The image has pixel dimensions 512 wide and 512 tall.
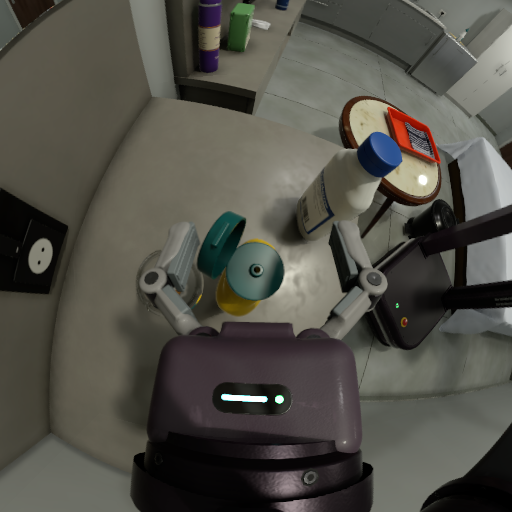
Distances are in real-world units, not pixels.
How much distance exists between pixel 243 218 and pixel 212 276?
1.46 inches

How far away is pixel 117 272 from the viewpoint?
1.059ft

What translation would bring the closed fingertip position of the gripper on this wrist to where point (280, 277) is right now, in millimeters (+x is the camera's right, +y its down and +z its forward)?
(13, 28, 40)

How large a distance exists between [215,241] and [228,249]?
4.4 centimetres

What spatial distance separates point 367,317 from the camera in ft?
3.572

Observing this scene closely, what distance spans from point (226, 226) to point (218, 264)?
0.142ft

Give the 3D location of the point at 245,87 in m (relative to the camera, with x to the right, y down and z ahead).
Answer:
(-0.026, -0.418, 0.470)

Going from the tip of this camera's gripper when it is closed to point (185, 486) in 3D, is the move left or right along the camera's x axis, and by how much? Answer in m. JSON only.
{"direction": "left", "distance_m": 0.017}

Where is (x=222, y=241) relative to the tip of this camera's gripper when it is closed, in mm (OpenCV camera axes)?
(-21, 6, -3)

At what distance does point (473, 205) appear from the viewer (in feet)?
4.051

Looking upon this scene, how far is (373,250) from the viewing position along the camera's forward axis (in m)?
1.267

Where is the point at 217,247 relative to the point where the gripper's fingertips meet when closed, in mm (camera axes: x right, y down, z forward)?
(-23, 9, -4)

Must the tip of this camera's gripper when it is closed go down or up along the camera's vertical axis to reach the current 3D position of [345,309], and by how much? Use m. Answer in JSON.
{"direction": "down", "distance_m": 0.032}

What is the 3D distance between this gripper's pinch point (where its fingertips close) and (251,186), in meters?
0.280

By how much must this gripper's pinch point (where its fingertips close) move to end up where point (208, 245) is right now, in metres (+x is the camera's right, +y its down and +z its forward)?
(-0.028, 0.008, -0.003)

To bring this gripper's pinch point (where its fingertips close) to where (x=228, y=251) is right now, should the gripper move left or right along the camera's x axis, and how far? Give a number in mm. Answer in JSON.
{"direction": "left", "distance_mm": 22}

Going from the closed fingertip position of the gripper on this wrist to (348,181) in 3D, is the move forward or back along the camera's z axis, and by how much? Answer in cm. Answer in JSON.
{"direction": "forward", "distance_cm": 10.1}

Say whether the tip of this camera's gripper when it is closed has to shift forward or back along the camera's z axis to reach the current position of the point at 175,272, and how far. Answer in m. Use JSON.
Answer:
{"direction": "back", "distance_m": 0.025}

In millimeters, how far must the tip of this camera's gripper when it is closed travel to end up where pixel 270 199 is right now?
273

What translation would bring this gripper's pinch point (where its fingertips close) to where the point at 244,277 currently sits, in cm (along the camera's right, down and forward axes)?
(-1.2, 2.8, 3.7)
